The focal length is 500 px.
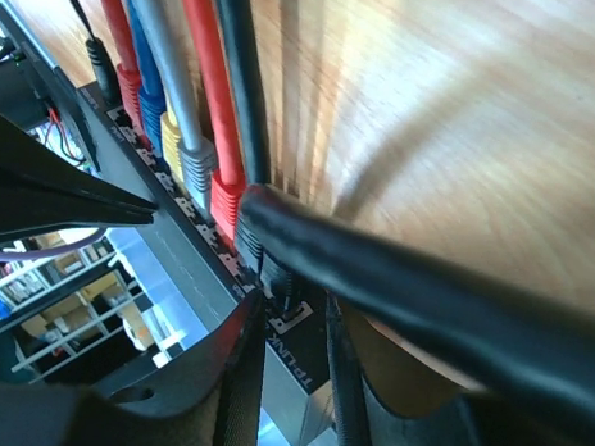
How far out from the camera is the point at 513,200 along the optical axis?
0.074 m

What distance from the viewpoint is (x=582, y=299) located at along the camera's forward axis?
72 millimetres

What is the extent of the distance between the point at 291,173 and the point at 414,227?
4.6 cm

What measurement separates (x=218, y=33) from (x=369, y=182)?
0.049 metres

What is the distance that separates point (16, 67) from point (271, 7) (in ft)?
1.387

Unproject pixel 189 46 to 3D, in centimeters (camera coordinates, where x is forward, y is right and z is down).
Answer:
(14.7, -3.2, -5.2)

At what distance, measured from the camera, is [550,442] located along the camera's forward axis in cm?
3.2

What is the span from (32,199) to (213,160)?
54mm

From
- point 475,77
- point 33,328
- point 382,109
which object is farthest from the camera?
point 33,328

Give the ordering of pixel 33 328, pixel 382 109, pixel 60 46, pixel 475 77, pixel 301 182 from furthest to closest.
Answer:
pixel 33 328
pixel 60 46
pixel 301 182
pixel 382 109
pixel 475 77

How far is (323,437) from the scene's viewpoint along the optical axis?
0.852ft

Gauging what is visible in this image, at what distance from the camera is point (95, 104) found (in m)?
0.207

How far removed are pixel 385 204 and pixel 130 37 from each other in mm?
106

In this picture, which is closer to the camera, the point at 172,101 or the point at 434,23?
the point at 434,23

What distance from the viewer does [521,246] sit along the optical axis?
0.255ft

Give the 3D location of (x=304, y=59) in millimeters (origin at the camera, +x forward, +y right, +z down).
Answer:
(102, 1, -33)

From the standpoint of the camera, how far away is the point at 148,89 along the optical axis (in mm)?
161

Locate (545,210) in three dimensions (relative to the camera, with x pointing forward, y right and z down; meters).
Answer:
(0.070, 0.035, -0.002)

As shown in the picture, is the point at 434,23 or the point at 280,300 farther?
the point at 280,300

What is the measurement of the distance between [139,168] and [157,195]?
0.015 metres

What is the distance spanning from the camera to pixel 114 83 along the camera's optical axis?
202 millimetres

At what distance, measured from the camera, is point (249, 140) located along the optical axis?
0.373 ft

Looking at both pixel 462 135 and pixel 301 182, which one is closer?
pixel 462 135
